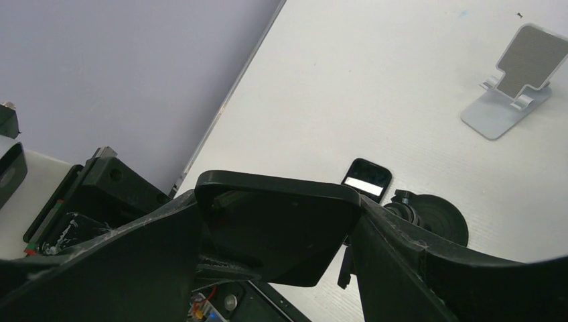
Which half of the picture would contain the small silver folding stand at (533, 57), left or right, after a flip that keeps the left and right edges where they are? right
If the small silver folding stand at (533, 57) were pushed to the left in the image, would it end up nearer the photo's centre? yes
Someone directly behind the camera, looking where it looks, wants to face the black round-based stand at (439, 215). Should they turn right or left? right
